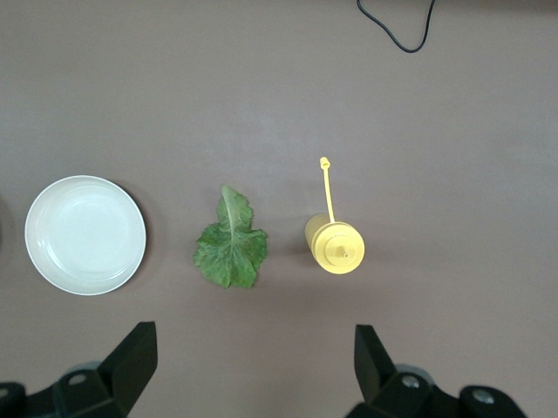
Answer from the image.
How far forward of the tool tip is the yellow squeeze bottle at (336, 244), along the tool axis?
Roughly 24.1 cm ahead of the tips.
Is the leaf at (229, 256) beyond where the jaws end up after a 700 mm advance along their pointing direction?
nope
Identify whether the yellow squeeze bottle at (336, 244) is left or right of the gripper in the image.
The answer is right.
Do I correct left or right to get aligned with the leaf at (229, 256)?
Left!
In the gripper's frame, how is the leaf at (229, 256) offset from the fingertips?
Move 7.1 cm to the left, 6.2 cm down and 39.2 cm forward.
